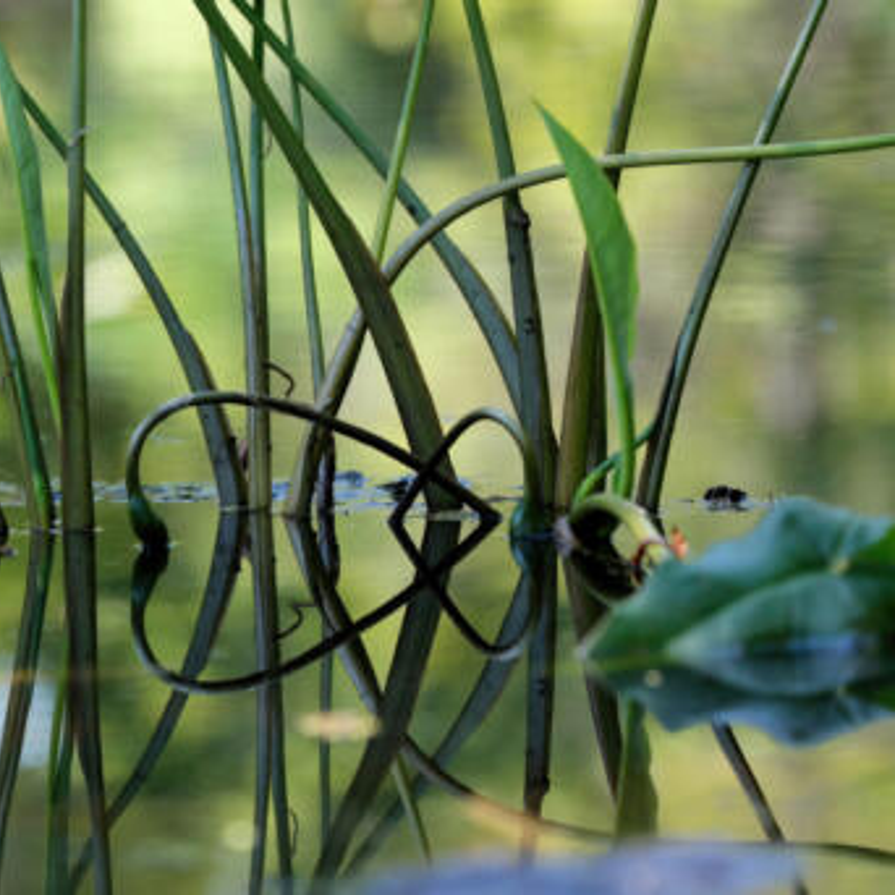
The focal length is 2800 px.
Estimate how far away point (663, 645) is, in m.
1.083
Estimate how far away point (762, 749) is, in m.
0.996
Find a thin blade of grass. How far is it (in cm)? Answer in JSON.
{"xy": [30, 205], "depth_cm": 130.5}
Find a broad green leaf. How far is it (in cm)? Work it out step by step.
Position in the image: (608, 278)
Edge pixels: (545, 111), (629, 495)
Apparent size = sqrt((629 - 545)**2 + (495 - 111)**2) = 393 px
True size ~ 16.2 cm
Depth = focal length * true size / apparent size = 2800 * 16.2 / 393 = 115.4 cm
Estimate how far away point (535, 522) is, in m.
1.361
